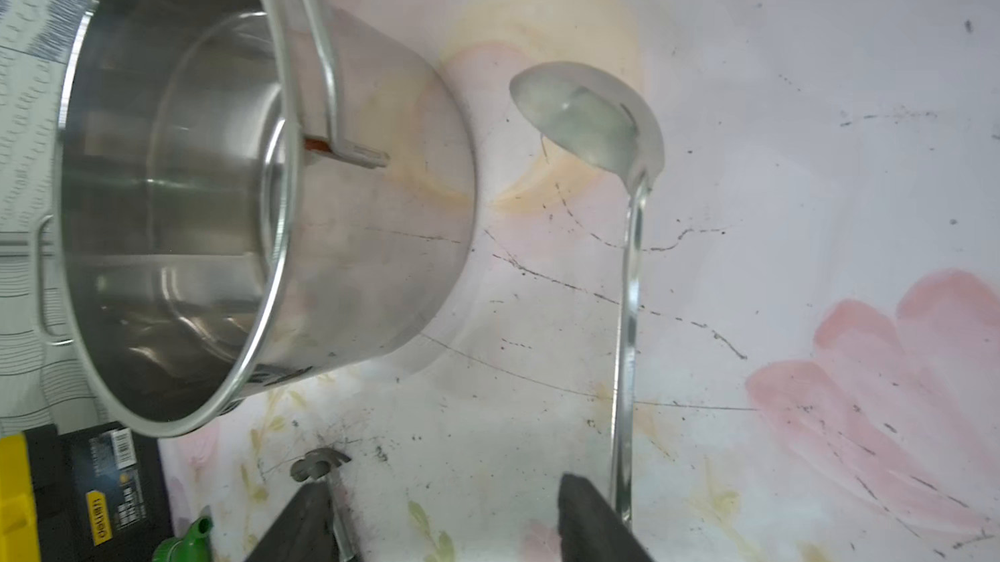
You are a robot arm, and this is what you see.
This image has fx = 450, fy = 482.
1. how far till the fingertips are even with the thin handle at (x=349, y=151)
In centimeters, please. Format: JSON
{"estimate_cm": 13.6}
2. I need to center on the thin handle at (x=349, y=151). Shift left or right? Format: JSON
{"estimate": "left"}
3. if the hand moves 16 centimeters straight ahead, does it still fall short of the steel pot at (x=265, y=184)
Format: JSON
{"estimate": true}
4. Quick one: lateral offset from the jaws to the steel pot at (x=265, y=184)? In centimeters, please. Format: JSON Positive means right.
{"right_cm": -17.6}
